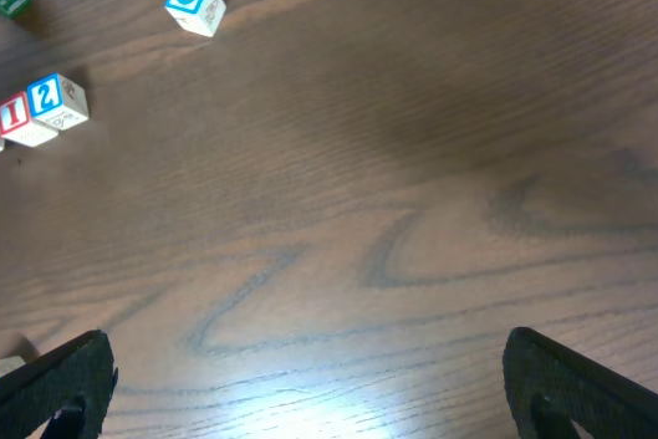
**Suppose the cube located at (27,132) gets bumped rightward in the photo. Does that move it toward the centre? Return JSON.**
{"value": "yes"}

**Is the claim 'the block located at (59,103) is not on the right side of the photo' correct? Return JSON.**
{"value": "yes"}

